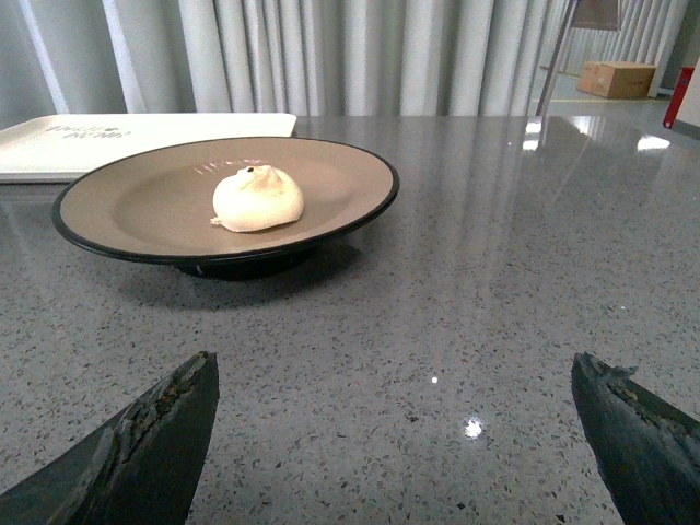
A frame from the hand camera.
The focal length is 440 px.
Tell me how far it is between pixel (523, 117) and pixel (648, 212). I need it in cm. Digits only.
40.0

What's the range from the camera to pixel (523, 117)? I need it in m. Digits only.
0.730

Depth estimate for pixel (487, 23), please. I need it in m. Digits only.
0.663

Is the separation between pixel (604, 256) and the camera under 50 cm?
Yes

